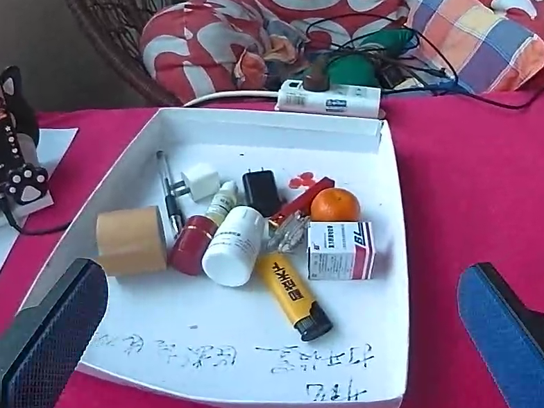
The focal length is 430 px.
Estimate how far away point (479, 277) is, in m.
0.097
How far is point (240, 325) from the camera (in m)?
0.291
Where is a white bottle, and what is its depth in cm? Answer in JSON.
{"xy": [234, 247], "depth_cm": 30.8}
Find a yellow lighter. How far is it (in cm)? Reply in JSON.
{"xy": [293, 293], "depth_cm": 30.1}
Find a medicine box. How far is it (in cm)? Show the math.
Pixel: (343, 250)
Edges: (307, 250), (375, 250)
Apparent size = 375 - 307 = 68 px
Real size: about 5.1 cm
Distance from the camera = focal length * real size / apparent size = 430 * 5.1 / 68 = 32.2 cm
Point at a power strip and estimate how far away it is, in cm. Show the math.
Pixel: (329, 99)
Edges: (277, 94), (380, 104)
Apparent size = sqrt((380 - 277)^2 + (104 - 94)^2) = 103 px
Real size: about 12.8 cm
Distance from the camera = focal length * real size / apparent size = 430 * 12.8 / 103 = 53.4 cm
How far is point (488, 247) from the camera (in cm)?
33.5
